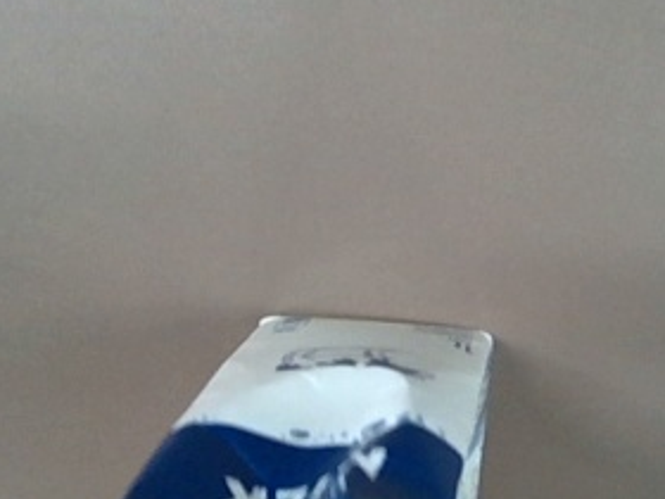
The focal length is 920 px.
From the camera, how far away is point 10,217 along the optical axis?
0.307m

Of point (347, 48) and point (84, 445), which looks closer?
point (347, 48)

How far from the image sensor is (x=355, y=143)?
28.5 centimetres

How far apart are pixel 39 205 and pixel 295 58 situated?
9.8 cm

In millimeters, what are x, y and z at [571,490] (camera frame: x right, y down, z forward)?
(78, 79, 294)

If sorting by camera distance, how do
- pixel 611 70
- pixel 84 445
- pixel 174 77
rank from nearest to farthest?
pixel 611 70 < pixel 174 77 < pixel 84 445

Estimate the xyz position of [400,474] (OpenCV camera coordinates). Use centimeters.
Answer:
(1.3, 4.4, 17.8)

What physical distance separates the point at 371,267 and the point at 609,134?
81mm

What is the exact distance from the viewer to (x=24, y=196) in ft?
1.001

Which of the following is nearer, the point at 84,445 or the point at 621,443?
the point at 621,443

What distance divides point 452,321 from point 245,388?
8.9 centimetres

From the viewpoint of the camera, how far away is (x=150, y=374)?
31.0 centimetres

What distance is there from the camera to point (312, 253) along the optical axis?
0.293 metres

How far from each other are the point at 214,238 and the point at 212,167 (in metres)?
0.023

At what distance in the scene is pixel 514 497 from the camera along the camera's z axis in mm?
298

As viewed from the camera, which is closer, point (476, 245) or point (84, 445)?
point (476, 245)

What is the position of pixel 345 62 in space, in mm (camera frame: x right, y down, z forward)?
(4, -55, 280)

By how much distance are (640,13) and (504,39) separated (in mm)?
38

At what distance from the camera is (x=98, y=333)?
311 millimetres

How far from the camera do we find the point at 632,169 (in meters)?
0.273

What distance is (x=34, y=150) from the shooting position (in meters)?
0.301

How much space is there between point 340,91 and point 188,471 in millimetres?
140

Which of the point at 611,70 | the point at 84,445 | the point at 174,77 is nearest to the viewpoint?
the point at 611,70
